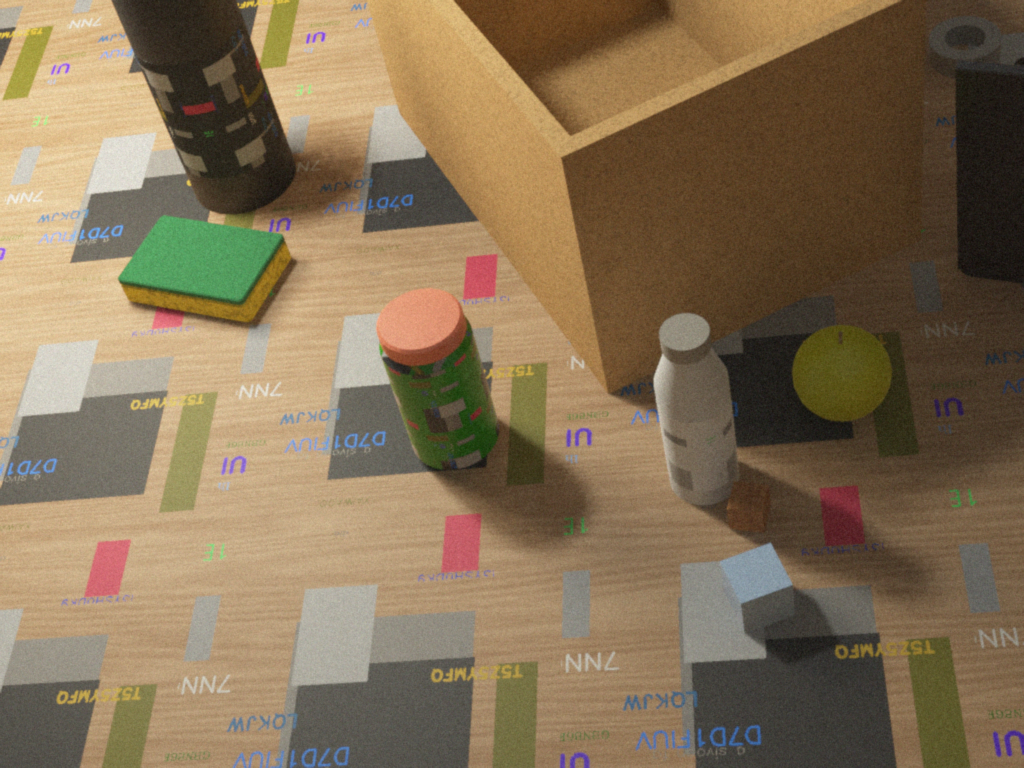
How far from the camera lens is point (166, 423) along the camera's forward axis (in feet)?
3.883

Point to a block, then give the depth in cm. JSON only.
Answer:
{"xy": [757, 588], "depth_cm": 96.3}

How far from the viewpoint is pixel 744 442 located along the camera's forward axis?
1.079 meters

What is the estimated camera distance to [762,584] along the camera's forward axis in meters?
0.964

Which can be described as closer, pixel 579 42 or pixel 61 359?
pixel 61 359

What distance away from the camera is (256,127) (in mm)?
1278

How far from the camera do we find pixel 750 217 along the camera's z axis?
42.29 inches

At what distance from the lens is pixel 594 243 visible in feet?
3.362

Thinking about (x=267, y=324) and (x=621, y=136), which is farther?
(x=267, y=324)

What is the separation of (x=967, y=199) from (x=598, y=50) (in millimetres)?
423

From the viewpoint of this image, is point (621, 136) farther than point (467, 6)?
No

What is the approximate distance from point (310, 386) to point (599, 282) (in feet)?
0.832

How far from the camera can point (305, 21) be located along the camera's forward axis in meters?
1.489

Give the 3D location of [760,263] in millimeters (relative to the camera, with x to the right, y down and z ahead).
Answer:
(171, -83, 1109)

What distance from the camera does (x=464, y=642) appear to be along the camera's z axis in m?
1.014

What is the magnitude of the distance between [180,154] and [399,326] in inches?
14.24

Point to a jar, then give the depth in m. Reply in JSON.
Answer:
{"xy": [437, 378], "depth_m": 1.030}

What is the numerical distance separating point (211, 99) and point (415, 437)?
0.339 m

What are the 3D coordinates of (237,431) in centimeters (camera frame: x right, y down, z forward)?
(-19.9, 3.4, 116.6)
